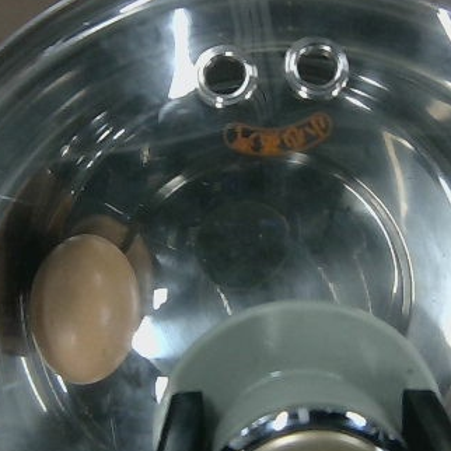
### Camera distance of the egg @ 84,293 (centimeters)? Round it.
25 centimeters

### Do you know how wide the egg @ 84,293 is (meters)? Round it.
0.04 meters

